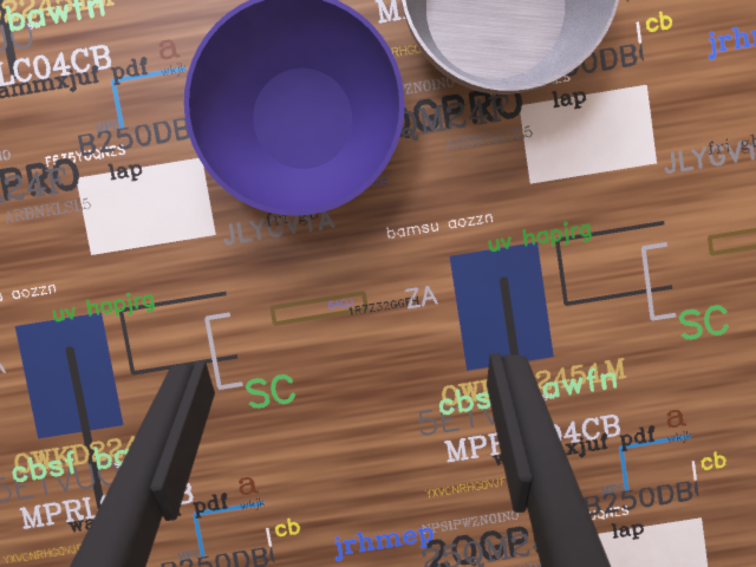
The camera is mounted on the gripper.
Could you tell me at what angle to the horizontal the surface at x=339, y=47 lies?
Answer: 43 degrees.
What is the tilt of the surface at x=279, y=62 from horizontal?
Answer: 35 degrees.
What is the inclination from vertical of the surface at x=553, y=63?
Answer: 32 degrees.
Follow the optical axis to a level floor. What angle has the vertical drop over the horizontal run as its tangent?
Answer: 86 degrees.
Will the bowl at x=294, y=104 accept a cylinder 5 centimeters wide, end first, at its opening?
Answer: Yes.
